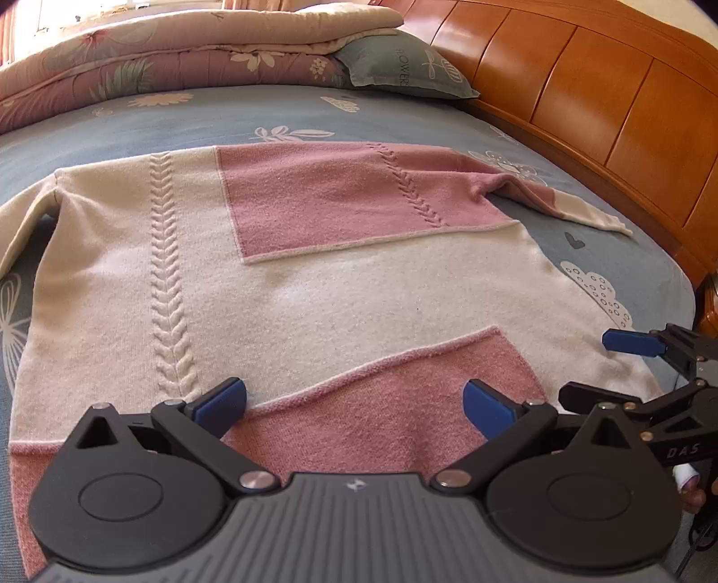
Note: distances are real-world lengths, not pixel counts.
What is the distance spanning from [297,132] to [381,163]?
0.178 metres

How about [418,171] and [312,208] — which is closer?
[312,208]

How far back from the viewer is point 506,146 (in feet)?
2.251

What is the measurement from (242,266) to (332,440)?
4.82 inches

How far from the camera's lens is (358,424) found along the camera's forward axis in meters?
0.146

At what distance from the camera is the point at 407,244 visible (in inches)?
10.15

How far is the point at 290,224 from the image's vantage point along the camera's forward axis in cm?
24.2

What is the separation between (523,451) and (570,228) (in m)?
0.446

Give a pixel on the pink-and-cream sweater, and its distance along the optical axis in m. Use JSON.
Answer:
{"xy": [341, 287], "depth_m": 0.206}

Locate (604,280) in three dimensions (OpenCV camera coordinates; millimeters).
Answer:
(302, -27, 324)

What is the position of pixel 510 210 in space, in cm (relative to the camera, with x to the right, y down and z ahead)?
(19.4, -11.7, 37.9)

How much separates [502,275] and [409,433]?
0.567 feet

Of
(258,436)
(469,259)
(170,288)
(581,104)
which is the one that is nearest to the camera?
(258,436)

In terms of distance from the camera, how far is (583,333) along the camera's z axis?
0.231m

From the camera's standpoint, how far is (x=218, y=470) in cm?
6.3

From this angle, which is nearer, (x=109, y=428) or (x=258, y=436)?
(x=109, y=428)

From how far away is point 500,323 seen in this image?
21.6 centimetres

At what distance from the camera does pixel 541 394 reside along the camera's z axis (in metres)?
0.180
